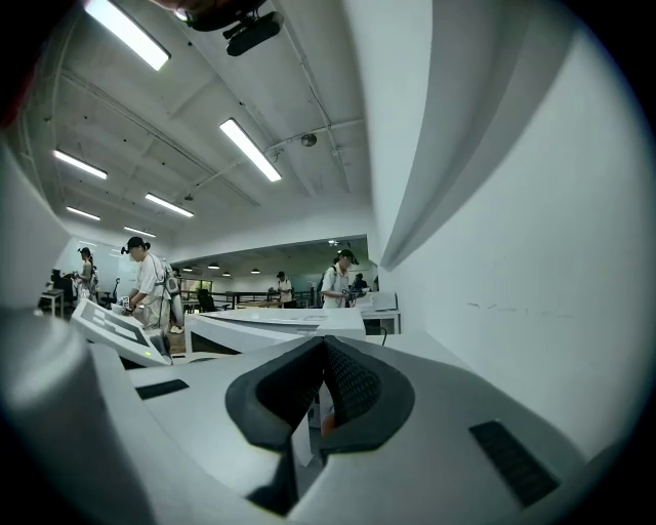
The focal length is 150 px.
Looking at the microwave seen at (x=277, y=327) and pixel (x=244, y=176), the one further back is pixel (x=244, y=176).
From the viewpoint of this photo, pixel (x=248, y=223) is 3.7 meters away.
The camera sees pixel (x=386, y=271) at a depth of 2.6 meters.
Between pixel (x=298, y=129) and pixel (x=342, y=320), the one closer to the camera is pixel (x=342, y=320).
